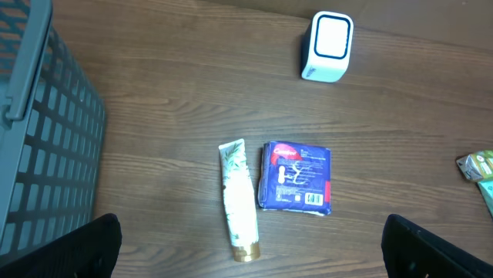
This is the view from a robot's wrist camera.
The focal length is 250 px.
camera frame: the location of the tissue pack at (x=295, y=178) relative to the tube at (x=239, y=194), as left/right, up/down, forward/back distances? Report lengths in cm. right 10.1 cm, up 2.5 cm and forward 1.2 cm
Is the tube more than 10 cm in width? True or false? false
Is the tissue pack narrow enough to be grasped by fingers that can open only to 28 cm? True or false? true
